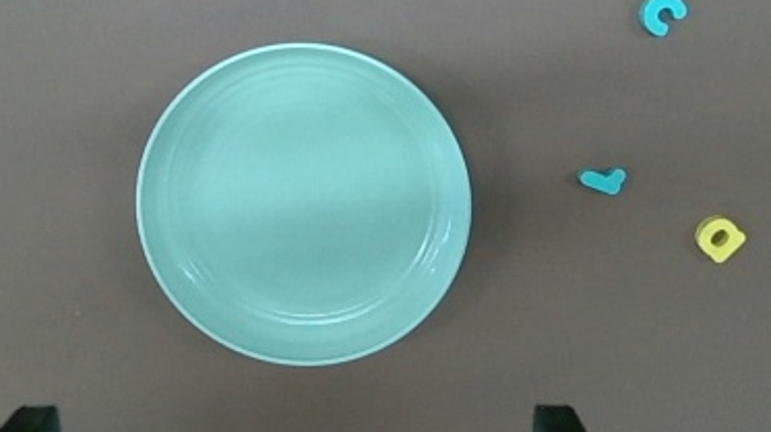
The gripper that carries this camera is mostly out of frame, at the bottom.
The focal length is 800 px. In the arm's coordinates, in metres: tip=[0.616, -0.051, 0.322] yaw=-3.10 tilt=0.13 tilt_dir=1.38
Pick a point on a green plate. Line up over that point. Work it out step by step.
Green plate: at (304, 189)
Where the gripper would land: (348, 110)
Gap right in the picture: about -0.027 m
Gap up in the picture: about -0.049 m
Picture right, in the arm's axes = (cos(yaw), sin(yaw)) = (cos(-3.10), sin(-3.10)) = (-0.999, -0.042)
Picture up, in the arm's axes = (-sin(yaw), cos(yaw)) = (0.042, -0.999)
Move = gap right * picture right + gap up * picture up = -0.027 * (-0.999, -0.042) + (-0.049) * (0.042, -0.999) = (0.025, 0.050) m
Target = tip + move = (0.616, -0.051) + (0.025, 0.050) = (0.641, -0.001) m
Length of the move = sqrt(0.025^2 + 0.050^2) = 0.056 m
Lined up to begin with (within 0.02 m)? 0.056 >= 0.02, so no
